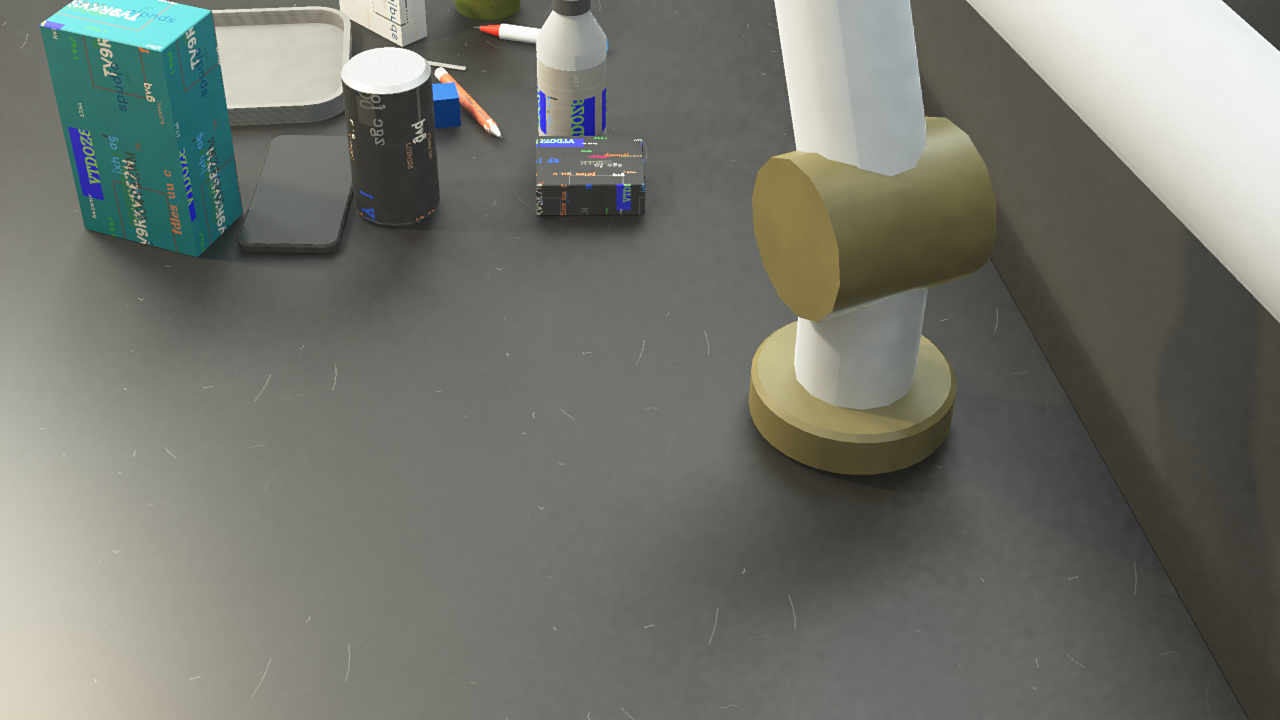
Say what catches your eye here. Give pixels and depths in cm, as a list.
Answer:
- pen (470, 104): 145.4 cm
- phone (300, 197): 134.1 cm

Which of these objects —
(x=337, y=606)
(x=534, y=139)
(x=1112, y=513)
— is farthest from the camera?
(x=534, y=139)

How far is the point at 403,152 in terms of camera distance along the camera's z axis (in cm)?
128.4

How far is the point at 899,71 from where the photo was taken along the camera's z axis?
1.009 metres

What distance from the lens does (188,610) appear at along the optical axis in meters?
1.013

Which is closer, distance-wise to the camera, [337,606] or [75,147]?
[337,606]

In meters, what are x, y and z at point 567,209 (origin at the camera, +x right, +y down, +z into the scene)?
(-0.056, -0.116, 1.338)

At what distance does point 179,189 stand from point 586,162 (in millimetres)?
309

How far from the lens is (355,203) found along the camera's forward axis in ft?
4.374

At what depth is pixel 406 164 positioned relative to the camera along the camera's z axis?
129.1cm

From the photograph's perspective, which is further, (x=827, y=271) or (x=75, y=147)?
(x=75, y=147)

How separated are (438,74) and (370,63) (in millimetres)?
222

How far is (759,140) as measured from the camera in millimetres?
1433

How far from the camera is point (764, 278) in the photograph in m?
1.281

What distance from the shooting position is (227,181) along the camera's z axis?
1304mm

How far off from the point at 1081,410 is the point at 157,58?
727mm

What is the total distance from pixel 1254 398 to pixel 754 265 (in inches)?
15.20

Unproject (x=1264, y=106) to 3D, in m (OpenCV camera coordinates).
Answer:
(0.259, -0.105, 0.718)
